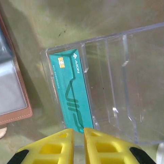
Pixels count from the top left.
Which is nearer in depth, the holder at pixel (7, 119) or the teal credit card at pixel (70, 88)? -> The teal credit card.
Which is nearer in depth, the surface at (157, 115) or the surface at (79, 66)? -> The surface at (79, 66).
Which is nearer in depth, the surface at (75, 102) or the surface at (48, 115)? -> The surface at (75, 102).
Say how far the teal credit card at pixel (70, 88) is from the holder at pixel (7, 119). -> 9.6cm.
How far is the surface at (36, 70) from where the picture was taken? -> 16.5cm.
